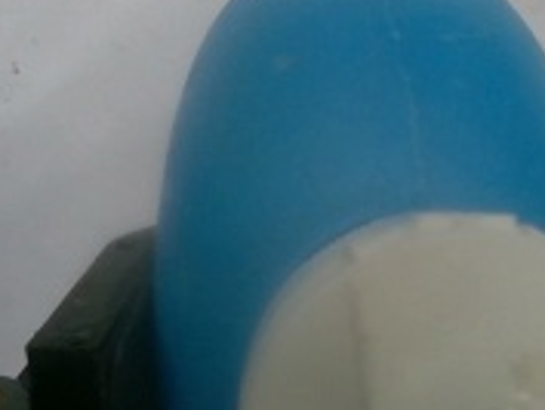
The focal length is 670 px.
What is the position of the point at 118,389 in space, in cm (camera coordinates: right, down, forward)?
(-1.7, 2.0, 7.3)

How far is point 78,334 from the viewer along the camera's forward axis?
0.07 metres

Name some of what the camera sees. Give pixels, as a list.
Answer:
- white cap (463, 399)

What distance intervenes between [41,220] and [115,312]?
0.533 ft

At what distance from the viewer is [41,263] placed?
230 mm

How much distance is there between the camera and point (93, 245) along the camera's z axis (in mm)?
230

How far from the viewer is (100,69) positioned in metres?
0.23

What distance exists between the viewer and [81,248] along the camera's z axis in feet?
0.75

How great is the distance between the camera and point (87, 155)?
229 millimetres

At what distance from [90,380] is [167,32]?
175 millimetres

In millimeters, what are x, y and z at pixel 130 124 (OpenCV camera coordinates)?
(-47, -27, 228)

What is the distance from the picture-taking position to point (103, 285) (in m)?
0.09

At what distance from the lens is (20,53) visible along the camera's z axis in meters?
0.23
